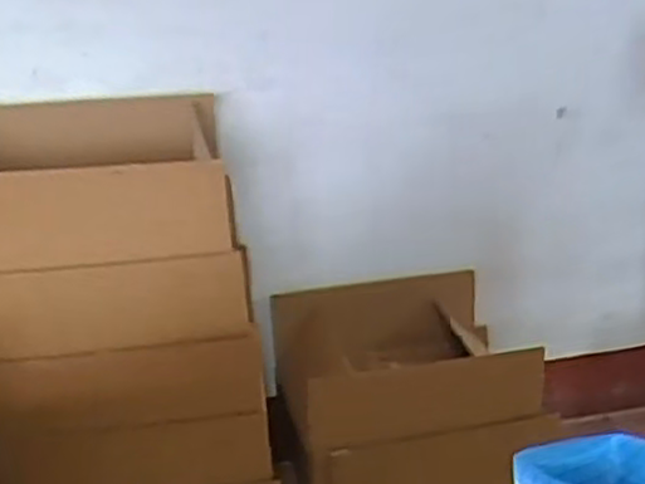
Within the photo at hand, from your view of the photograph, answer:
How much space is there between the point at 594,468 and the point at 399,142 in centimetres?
140.2

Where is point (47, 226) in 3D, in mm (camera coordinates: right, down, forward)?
(-357, -19, 1211)

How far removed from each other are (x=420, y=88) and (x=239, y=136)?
0.333m

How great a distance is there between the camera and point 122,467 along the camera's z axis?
4.523 feet

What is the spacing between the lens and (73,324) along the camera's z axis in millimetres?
1285

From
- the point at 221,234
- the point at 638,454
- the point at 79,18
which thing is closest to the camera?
the point at 638,454

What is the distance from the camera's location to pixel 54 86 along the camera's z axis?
1.538 metres

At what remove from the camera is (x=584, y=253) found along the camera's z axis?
192.2cm

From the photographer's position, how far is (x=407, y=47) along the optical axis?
1.564 m

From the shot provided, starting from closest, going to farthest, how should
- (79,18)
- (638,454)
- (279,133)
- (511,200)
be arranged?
(638,454) < (79,18) < (279,133) < (511,200)

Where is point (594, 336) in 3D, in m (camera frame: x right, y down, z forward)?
(0.601, 0.209, 1.993)

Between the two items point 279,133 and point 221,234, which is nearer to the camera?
point 221,234

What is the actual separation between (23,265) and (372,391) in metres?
0.570

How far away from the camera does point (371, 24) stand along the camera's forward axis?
150.1cm

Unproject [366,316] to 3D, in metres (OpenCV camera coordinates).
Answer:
(0.087, 0.146, 1.794)

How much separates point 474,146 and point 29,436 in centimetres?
94.8

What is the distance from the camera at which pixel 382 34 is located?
1527 mm

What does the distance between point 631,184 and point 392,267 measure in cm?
52.9

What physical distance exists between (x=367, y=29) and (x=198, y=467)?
748mm

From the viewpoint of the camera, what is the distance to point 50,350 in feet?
4.247

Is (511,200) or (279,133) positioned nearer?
(279,133)

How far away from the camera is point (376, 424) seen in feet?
4.877

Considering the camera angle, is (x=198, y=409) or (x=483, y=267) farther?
(x=483, y=267)
